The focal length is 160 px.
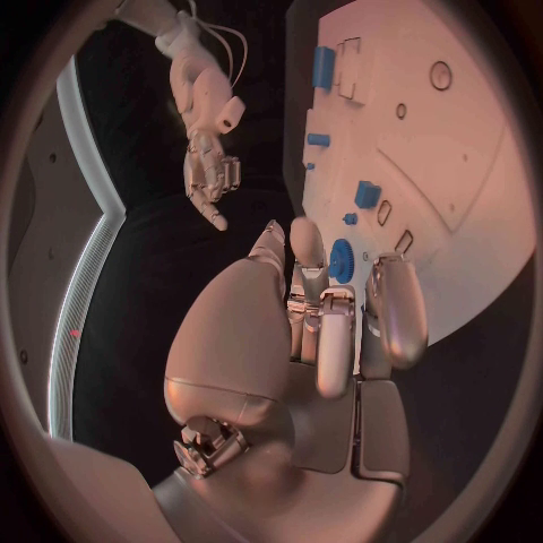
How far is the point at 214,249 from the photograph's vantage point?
730mm

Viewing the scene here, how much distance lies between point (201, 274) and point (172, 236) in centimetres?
36.0

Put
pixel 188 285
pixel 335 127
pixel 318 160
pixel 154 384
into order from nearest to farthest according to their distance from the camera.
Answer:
1. pixel 335 127
2. pixel 318 160
3. pixel 154 384
4. pixel 188 285

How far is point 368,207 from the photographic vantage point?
14.6cm

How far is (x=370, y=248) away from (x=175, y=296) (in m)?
0.731

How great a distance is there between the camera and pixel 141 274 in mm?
690

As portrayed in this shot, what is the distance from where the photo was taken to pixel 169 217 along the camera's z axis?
35.62 inches

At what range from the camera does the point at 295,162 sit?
0.455 m

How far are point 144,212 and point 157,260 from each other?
0.595 m

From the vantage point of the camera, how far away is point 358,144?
0.503 feet

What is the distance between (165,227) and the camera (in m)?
0.855

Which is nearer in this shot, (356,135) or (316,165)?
(356,135)

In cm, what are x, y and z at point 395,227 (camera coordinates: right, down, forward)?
(11.7, -3.5, 12.1)

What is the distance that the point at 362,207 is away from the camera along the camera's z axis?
5.75 inches

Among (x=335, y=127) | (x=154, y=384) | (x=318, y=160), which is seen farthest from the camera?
(x=154, y=384)

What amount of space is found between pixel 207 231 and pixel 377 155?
2.711 ft

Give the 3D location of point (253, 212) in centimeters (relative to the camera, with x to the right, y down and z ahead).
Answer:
(-11.6, -26.7, 82.7)

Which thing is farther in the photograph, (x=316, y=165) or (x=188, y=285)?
(x=188, y=285)

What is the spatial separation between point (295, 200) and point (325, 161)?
0.870ft

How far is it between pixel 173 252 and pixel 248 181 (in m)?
0.598

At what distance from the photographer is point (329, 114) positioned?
0.646 feet

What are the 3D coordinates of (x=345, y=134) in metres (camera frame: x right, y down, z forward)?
(0.100, -0.156, 0.171)

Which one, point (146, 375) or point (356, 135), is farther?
point (146, 375)
